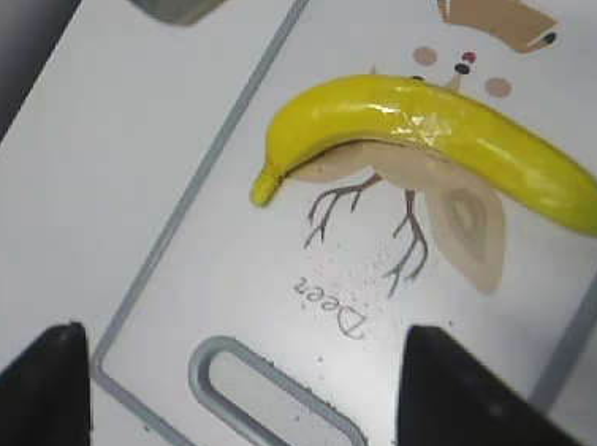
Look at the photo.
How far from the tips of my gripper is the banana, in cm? about 30.0 centimetres
